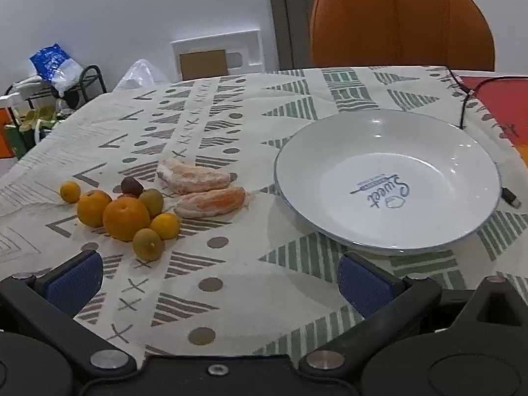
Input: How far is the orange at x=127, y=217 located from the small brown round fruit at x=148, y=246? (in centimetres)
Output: It comes to 4 centimeters.
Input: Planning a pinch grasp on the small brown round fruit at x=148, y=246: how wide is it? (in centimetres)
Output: Approximately 3 centimeters.
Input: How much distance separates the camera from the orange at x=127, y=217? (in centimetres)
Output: I'd say 32 centimeters.
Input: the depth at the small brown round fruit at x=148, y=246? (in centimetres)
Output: The small brown round fruit at x=148, y=246 sits about 30 centimeters away.
